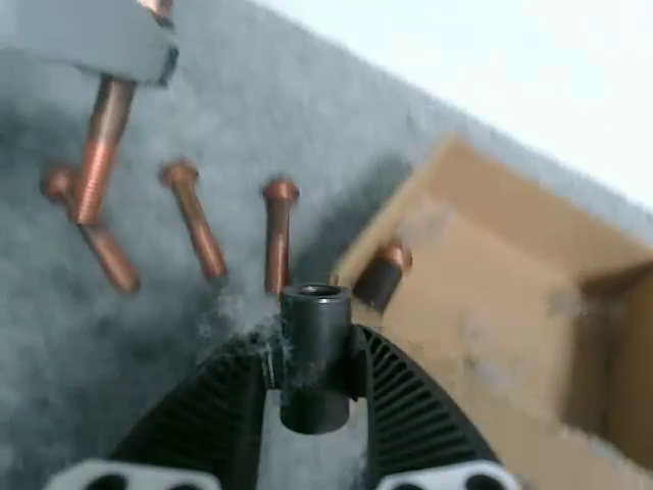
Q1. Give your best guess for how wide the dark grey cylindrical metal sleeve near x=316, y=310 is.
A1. 1.6 centimetres

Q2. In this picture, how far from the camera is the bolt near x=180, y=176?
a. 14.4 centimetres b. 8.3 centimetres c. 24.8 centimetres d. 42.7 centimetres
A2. c

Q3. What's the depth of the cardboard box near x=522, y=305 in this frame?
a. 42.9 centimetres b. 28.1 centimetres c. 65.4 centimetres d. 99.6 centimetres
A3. b

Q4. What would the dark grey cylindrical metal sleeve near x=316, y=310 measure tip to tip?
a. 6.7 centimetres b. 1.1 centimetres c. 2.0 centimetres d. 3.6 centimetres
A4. d

